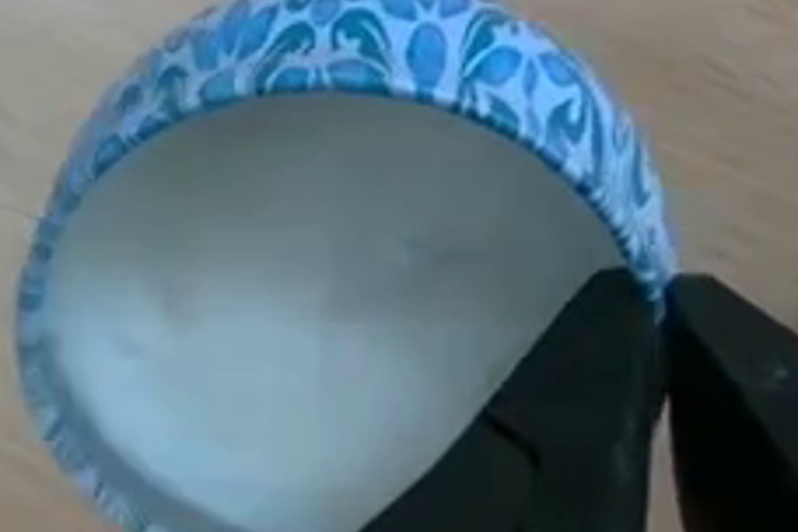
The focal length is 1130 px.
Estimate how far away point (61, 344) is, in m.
0.108
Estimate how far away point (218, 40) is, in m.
0.099
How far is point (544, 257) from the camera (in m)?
0.110
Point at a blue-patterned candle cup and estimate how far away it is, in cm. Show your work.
Position in the image: (358, 176)
Opposite edges: (52, 447), (566, 48)
Size in pixels = √((566 − 52)² + (447 − 48)²) = 651 px
Actual size ≈ 6.3 cm
Depth = focal length × actual size / size in pixels = 1130 × 6.3 / 651 = 10.9 cm
